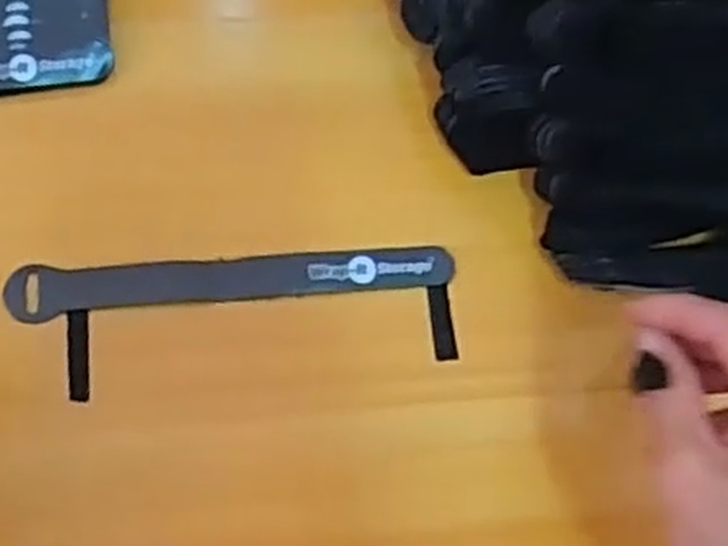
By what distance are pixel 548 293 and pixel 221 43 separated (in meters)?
0.208

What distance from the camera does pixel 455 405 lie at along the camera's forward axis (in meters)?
0.435

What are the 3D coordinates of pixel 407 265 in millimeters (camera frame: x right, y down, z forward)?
(19, -4, 453)

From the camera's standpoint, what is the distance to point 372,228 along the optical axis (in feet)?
1.529

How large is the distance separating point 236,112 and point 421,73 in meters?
0.098

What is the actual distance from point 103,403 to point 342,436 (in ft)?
0.340

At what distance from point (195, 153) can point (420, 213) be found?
11.4 cm

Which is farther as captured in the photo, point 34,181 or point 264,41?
point 264,41

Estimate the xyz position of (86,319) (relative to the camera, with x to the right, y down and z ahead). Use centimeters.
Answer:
(-12.3, 2.1, 42.8)

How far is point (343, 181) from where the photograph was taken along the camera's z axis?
0.481 m

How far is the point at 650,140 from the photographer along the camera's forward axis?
43.4 centimetres

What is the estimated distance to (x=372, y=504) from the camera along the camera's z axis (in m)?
0.425

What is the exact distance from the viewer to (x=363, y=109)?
49.9 centimetres

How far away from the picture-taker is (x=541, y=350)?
0.447 metres

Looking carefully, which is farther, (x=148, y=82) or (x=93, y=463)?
(x=148, y=82)

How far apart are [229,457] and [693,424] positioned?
190 mm

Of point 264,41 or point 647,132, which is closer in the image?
point 647,132

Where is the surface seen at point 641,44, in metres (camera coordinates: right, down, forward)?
(0.117, -0.097, 0.422)

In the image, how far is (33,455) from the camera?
16.00 inches

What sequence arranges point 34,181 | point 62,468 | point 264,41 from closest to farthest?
point 62,468
point 34,181
point 264,41

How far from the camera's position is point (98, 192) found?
45.5 cm

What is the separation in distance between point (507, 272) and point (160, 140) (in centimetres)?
18.0

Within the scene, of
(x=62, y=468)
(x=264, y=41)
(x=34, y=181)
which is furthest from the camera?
(x=264, y=41)
